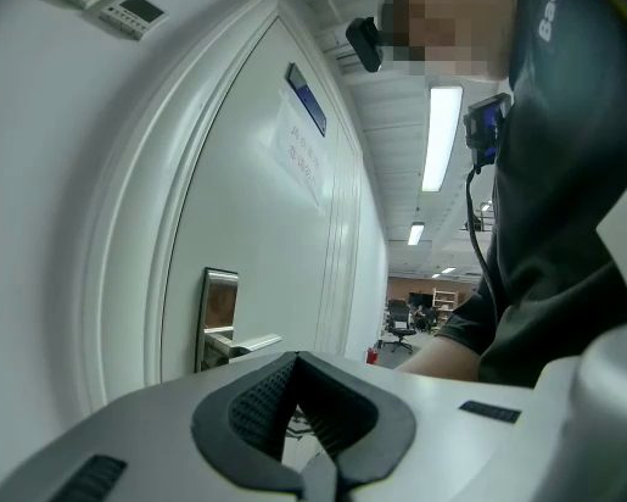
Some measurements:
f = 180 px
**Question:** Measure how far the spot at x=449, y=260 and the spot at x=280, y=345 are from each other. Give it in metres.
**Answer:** 4.57 m.

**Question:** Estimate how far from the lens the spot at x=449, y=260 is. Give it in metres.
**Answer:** 3.73 m.

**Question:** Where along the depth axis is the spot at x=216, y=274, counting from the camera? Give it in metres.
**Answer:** 0.28 m.

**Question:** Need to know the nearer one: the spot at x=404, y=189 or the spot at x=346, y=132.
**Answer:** The spot at x=346, y=132.

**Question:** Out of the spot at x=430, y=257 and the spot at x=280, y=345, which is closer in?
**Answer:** The spot at x=280, y=345.

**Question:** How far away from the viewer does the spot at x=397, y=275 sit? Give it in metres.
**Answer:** 4.35 m.

